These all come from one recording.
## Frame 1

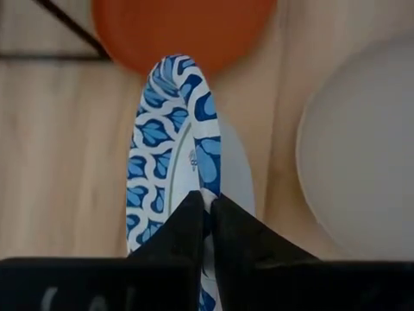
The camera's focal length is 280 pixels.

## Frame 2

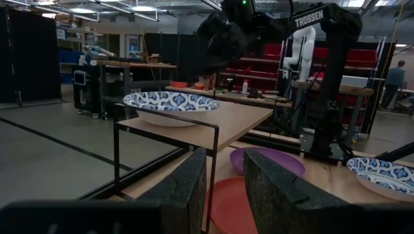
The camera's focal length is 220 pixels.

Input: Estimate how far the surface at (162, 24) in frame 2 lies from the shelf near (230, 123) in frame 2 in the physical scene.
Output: 484.7 cm
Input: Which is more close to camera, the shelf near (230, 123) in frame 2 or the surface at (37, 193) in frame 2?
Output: the shelf near (230, 123) in frame 2
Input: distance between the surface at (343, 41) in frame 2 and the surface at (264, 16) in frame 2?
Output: 27.4 cm
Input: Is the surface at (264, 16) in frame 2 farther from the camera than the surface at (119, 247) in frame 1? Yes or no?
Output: yes
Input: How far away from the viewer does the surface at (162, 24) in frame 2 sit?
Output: 476.4 cm
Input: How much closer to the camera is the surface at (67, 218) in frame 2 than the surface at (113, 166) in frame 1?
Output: 27.7 cm
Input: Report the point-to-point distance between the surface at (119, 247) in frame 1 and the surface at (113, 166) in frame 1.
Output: 9.1 cm
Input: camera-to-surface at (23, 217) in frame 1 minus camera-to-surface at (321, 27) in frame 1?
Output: 4.5 cm
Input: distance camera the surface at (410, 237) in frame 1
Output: 25.5 cm
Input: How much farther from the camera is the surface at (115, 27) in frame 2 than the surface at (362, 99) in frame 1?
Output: 459.4 cm
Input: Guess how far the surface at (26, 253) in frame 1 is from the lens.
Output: 32.3 cm
